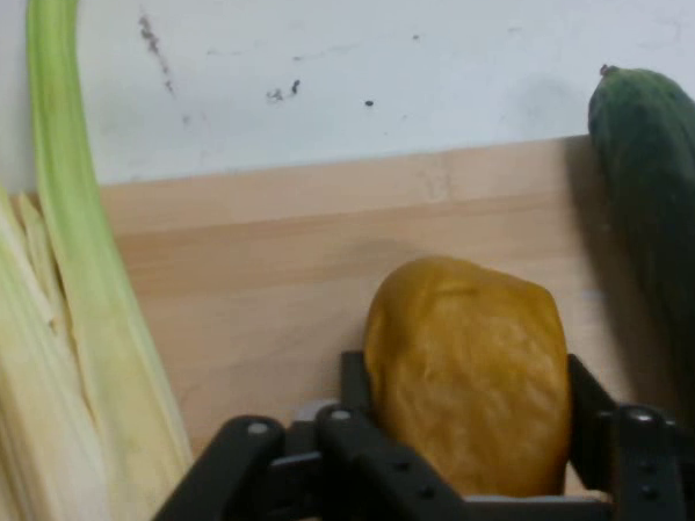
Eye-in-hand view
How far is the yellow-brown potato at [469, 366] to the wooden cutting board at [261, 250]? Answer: 90 millimeters
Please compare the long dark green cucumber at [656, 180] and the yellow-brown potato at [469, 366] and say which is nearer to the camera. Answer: the yellow-brown potato
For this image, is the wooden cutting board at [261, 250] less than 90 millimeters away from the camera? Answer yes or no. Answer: no
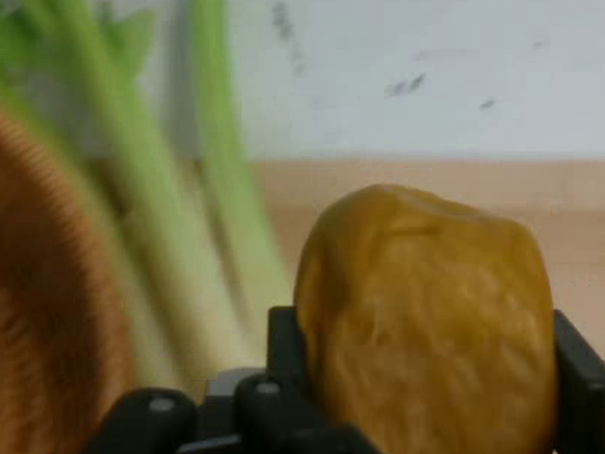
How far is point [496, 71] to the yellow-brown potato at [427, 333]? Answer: 248 millimeters
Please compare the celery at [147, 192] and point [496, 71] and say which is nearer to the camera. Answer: the celery at [147, 192]
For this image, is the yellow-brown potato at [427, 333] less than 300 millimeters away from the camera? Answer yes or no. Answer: yes
